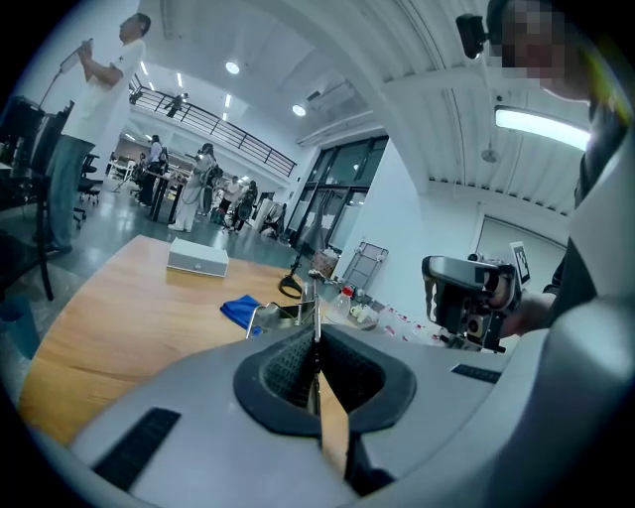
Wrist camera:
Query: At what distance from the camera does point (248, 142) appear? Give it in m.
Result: 4.41 m.
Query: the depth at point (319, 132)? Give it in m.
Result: 4.48 m.
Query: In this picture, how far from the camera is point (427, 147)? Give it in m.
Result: 1.55 m.
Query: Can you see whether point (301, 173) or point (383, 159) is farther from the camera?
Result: Point (301, 173).
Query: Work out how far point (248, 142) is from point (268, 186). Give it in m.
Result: 1.84 m.
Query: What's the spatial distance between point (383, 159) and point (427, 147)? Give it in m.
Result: 1.70 m.
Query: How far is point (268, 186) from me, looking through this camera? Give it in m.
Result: 5.67 m.
